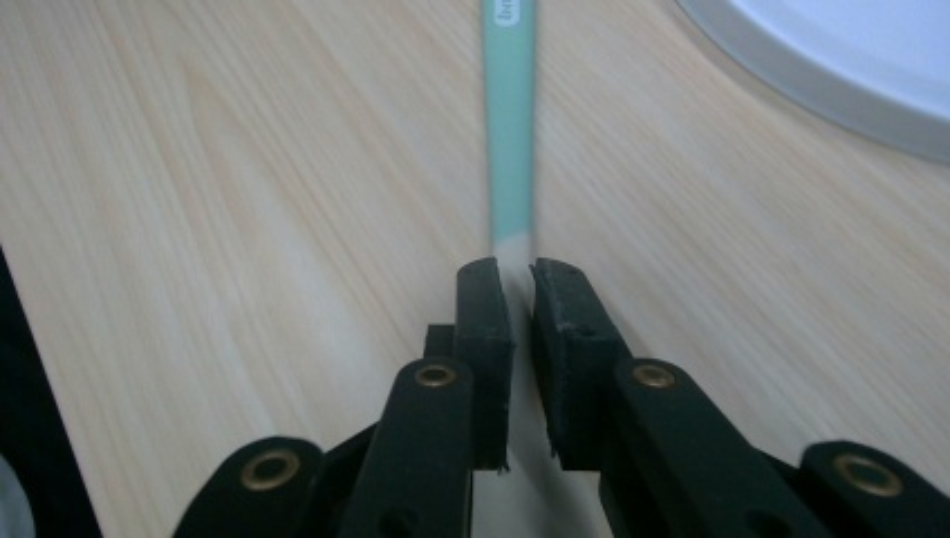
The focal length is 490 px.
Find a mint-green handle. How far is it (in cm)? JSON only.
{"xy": [509, 151], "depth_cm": 12.7}
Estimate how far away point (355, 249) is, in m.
0.125
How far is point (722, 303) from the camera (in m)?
0.112
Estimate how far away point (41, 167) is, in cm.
14.2
